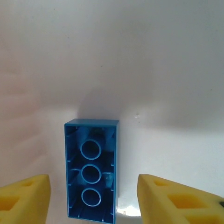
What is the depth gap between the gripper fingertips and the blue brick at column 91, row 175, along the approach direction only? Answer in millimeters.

20 millimeters.

